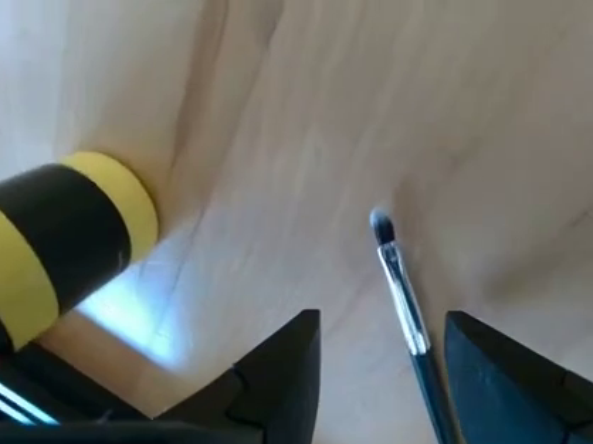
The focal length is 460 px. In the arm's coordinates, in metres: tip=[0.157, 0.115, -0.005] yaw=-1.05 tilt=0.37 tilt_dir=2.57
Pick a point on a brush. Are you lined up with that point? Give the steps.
Brush: pixel (403, 304)
Where the gripper would land: (395, 312)
Error right in the picture ~ 0.002 m
Error up in the picture ~ 0.003 m
Picture right, in the arm's axes = (cos(yaw), sin(yaw)) = (cos(-1.05), sin(-1.05)) = (0.498, -0.867)
Picture up, in the arm's axes = (-sin(yaw), cos(yaw)) = (0.867, 0.498)
Move = error right * picture right + error up * picture up = 0.002 * (0.498, -0.867) + 0.003 * (0.867, 0.498) = (0.004, 0.000) m
New position = tip + move = (0.157, 0.115) + (0.004, 0.000) = (0.161, 0.115) m
Distance to move = sqrt(0.004**2 + 0.000**2) = 0.004 m
Lined up (within 0.02 m)? 0.004 < 0.02, so yes
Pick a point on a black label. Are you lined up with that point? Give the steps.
Black label: pixel (60, 230)
Where the gripper would land: (395, 312)
Error right in the picture ~ -0.074 m
Error up in the picture ~ 0.023 m
Picture right, in the arm's axes = (cos(yaw), sin(yaw)) = (cos(-1.05), sin(-1.05)) = (0.498, -0.867)
Picture up, in the arm's axes = (-sin(yaw), cos(yaw)) = (0.867, 0.498)
Move = error right * picture right + error up * picture up = -0.074 * (0.498, -0.867) + 0.023 * (0.867, 0.498) = (-0.017, 0.076) m
New position = tip + move = (0.157, 0.115) + (-0.017, 0.076) = (0.140, 0.191) m
Distance to move = sqrt((-0.017)**2 + 0.076**2) = 0.078 m
Lined up (within 0.02 m)? 0.078 >= 0.02, so no
